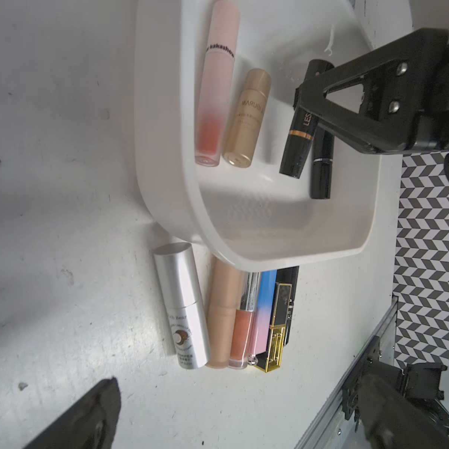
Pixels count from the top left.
fingertips to the black lipstick at column 297, row 148 under 9.7 cm?
Answer: no
How far should you strafe to line up with the gold tube at column 246, row 117?
Answer: The lateral move that lines the hand up with the gold tube at column 246, row 117 is 1.5 cm to the right.
How far forward, along the gripper's axis, is the silver tube at column 184, row 307 from the tips of the jaws?
Answer: Depth-wise, along the approach, the silver tube at column 184, row 307 lies in front of the fingers by 5.9 cm.
How much more forward travel do the fingers need to be level with the pink gloss tube at column 215, row 89?
Answer: Ignoring sideways offset, the pink gloss tube at column 215, row 89 is ahead of the fingertips along the tool axis by 13.0 cm.
How much lateral travel brings the tool tip in line with the silver tube at column 184, row 307?
Answer: Taken left-right from the claw, the silver tube at column 184, row 307 is located 2.7 cm to the left.
